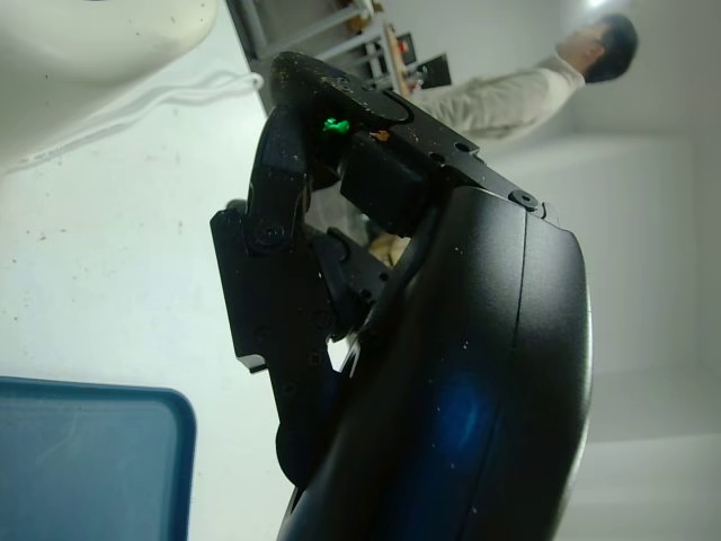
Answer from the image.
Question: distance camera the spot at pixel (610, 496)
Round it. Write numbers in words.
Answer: Three hundred thirty-four centimetres.

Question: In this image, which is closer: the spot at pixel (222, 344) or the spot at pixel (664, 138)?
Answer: The spot at pixel (222, 344).

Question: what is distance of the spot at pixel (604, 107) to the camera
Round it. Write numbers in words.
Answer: Two hundred sixty-nine centimetres.

